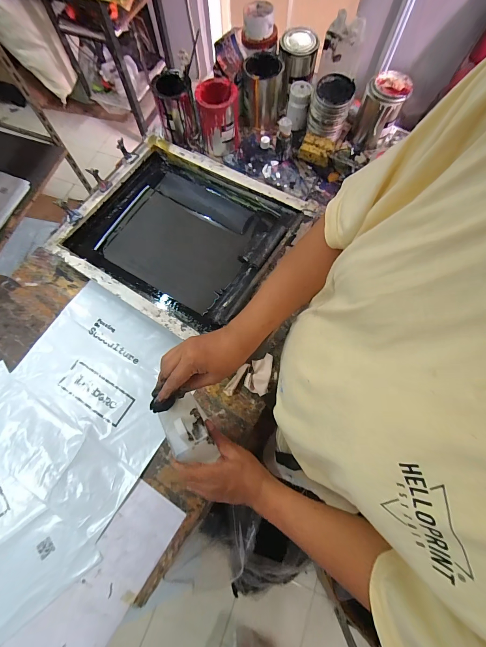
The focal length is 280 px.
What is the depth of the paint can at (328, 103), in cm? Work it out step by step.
Opposite edges: (340, 73), (319, 137)
Physical span ≈ 18.6 cm
Span in pixels = √((340 - 319)² + (137 - 73)²) = 67 px
Depth = focal length · physical span / span in pixels = 280 · 18.6 / 67 = 77.7 cm
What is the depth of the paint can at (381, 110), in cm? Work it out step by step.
Opposite edges: (399, 72), (355, 150)
Physical span ≈ 25.5 cm
Span in pixels = √((399 - 355)² + (150 - 72)²) = 90 px
Depth = focal length · physical span / span in pixels = 280 · 25.5 / 90 = 79.3 cm
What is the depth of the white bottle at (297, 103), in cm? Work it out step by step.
Opposite edges: (302, 80), (293, 131)
Physical span ≈ 15.5 cm
Span in pixels = √((302 - 293)² + (131 - 80)²) = 52 px
Depth = focal length · physical span / span in pixels = 280 · 15.5 / 52 = 83.5 cm
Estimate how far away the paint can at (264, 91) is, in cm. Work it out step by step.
Opposite edges: (264, 52), (258, 131)
Physical span ≈ 23.1 cm
Span in pixels = √((264 - 258)² + (131 - 52)²) = 79 px
Depth = focal length · physical span / span in pixels = 280 · 23.1 / 79 = 81.9 cm
